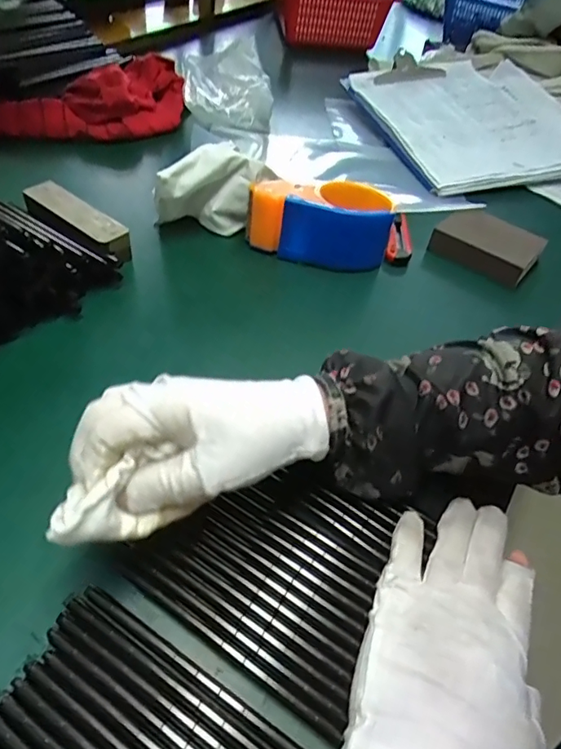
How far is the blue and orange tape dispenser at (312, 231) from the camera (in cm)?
50.2
